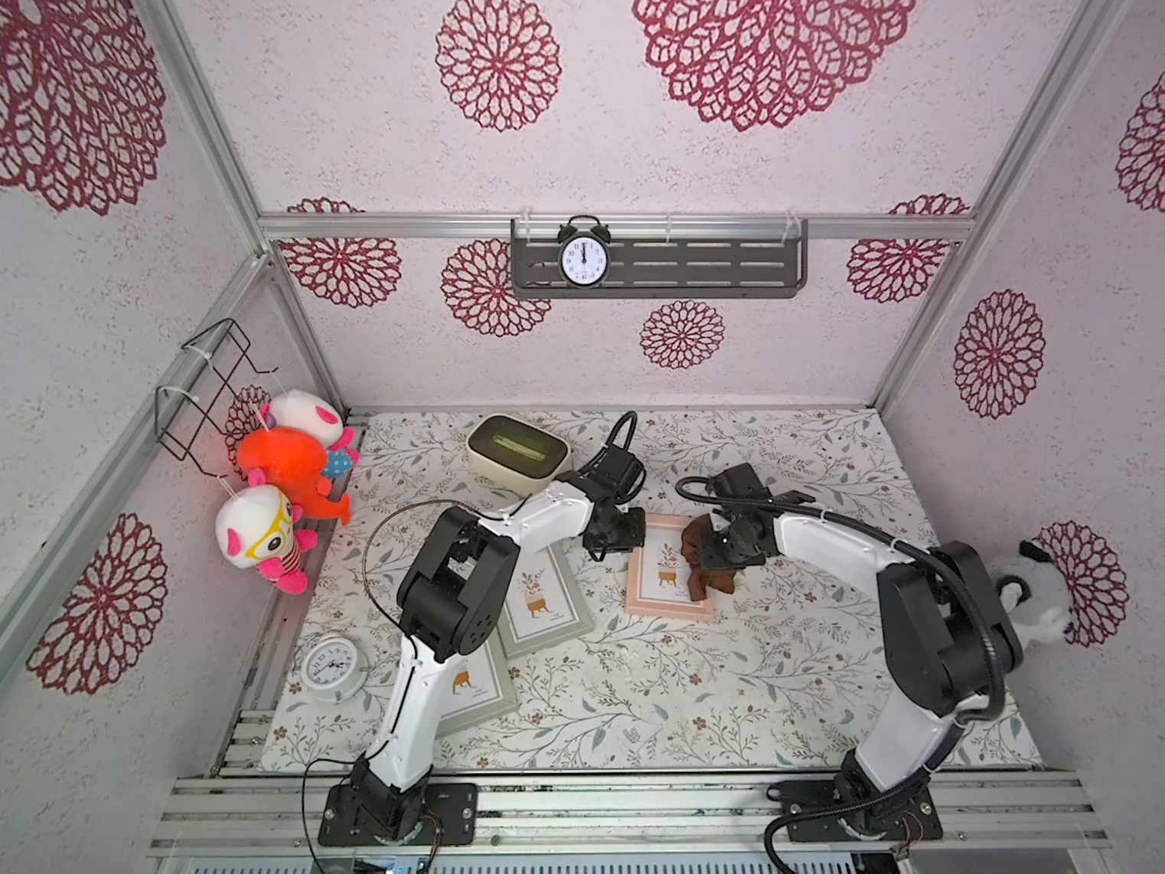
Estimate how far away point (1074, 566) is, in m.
0.794
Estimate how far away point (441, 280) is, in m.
1.043
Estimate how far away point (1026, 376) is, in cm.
88.1
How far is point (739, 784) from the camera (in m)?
0.789
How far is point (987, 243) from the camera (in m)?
0.949
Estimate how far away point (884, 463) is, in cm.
114.6
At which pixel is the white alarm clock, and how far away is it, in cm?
(335, 667), 84.6 cm
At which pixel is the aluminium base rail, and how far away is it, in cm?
(1024, 813), 77.1 cm
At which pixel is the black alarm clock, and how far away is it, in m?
(584, 242), 0.906 m
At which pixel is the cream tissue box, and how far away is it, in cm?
(504, 454), 107.9 cm
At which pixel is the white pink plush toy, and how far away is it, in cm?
(305, 412), 95.8 cm
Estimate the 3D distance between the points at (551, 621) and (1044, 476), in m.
0.779
